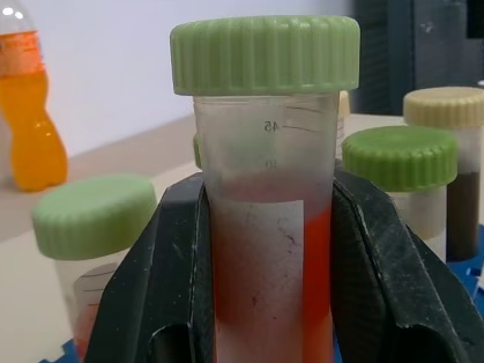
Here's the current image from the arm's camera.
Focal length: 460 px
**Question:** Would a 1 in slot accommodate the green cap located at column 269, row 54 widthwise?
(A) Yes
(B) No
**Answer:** A

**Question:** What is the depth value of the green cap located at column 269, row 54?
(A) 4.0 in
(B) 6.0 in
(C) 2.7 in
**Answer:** C

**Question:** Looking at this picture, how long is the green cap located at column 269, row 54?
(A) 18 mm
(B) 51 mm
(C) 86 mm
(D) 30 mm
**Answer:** D

